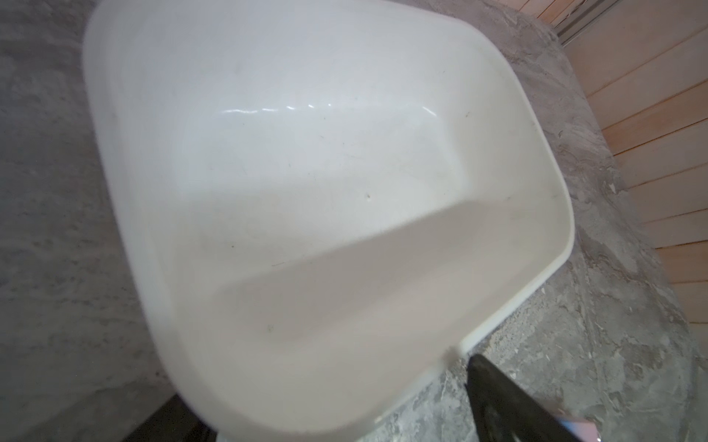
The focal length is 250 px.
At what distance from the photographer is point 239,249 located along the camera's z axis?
0.428ft

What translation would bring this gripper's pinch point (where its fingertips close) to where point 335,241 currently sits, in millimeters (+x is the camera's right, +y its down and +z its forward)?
(-8, -41, 61)

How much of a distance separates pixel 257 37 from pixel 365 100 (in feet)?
0.29

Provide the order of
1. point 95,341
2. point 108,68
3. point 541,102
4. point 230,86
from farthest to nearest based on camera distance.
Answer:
1. point 541,102
2. point 230,86
3. point 95,341
4. point 108,68

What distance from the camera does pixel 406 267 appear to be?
173mm

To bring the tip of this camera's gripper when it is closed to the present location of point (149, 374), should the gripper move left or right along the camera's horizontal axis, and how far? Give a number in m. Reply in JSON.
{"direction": "left", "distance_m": 0.084}

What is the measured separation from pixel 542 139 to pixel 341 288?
17.2 cm

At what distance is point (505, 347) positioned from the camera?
0.664ft

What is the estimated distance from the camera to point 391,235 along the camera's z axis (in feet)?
0.57

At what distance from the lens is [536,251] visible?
0.17 m

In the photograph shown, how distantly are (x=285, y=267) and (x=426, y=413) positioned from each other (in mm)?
124

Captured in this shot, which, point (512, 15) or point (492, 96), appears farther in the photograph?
point (512, 15)

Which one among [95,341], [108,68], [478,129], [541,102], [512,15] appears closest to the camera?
[108,68]

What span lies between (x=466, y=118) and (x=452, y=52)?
1.99 inches

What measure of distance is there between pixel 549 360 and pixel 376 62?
0.28 m

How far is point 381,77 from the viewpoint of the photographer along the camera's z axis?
0.575ft

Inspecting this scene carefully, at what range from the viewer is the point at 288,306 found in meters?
0.14

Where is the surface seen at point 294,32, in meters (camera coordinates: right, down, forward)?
(-0.026, -0.088, 0.121)

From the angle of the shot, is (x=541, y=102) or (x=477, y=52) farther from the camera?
(x=541, y=102)

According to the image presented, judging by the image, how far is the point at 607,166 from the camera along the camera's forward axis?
0.42 meters

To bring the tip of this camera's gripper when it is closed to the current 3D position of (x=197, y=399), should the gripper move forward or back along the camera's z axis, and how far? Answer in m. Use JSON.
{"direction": "back", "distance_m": 0.031}

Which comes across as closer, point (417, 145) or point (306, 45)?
point (306, 45)

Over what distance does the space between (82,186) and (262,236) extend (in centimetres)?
7.9

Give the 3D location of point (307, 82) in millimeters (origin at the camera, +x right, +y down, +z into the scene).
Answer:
(-24, -82, 151)

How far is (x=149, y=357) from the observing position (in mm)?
106

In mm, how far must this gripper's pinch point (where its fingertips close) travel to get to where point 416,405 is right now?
92

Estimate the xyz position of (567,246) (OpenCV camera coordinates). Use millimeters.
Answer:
(145, 13, 162)
